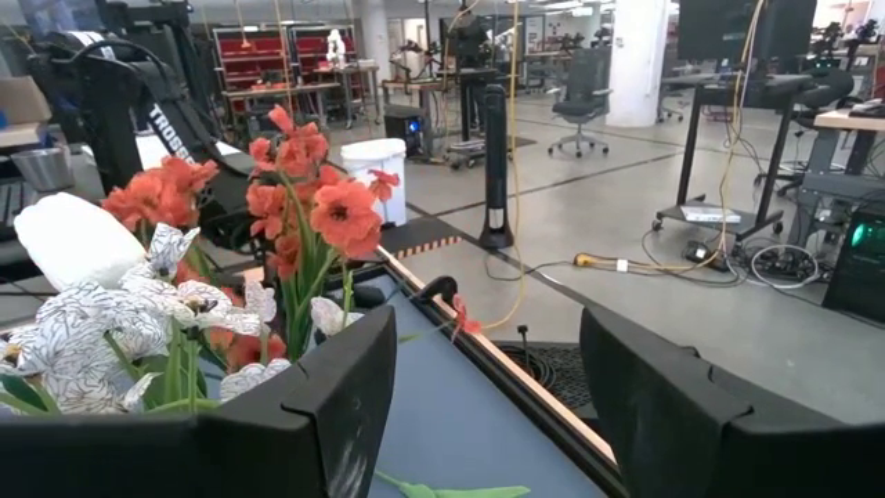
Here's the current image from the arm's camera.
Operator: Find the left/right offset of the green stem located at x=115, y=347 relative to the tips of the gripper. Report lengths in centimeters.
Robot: left by 11.3 cm
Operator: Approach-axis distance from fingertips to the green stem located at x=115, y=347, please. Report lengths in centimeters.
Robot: roughly 2.1 cm
